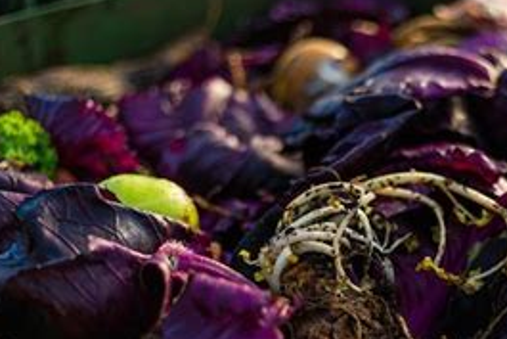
The estimated depth of the surface at (35, 251) from the camera is eighty-six centimetres.
Comparing the surface at (324, 234) and the surface at (471, 20), the smaller distance from the camera belongs to the surface at (324, 234).
A straight line from the broccoli floret seen at (22, 142) to the small green fruit seen at (154, 196) would be eleven centimetres long.
